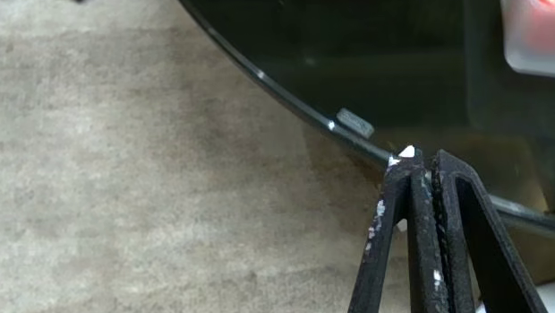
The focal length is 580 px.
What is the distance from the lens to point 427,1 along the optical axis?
0.46m

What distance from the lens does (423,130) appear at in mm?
405

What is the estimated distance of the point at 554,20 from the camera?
372 millimetres

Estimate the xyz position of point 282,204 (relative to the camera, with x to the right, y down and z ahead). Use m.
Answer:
(0.008, 0.069, 0.841)

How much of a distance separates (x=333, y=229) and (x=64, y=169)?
1.264 ft

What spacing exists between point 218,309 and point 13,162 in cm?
36.2

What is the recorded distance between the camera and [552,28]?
37.9 cm

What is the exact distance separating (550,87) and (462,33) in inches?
3.13

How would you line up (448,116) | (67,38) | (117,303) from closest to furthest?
(448,116), (117,303), (67,38)

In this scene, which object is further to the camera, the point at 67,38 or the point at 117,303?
the point at 67,38

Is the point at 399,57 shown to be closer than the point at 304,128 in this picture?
Yes

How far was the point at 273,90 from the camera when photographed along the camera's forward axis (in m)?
0.42

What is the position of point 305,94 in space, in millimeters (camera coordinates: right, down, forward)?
(21, -43, 419)

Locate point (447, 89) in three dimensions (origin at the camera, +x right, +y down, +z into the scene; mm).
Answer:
(124, -50, 422)

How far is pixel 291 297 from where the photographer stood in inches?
30.51

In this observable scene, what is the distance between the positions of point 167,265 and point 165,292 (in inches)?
1.44

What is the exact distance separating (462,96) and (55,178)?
636 millimetres

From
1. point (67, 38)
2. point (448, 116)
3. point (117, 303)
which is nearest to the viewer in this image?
point (448, 116)

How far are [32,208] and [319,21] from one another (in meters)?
0.56

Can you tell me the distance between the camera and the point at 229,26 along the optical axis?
0.45 metres

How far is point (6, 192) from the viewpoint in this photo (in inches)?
34.08

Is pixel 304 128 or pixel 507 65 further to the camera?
pixel 304 128

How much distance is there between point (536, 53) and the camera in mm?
404
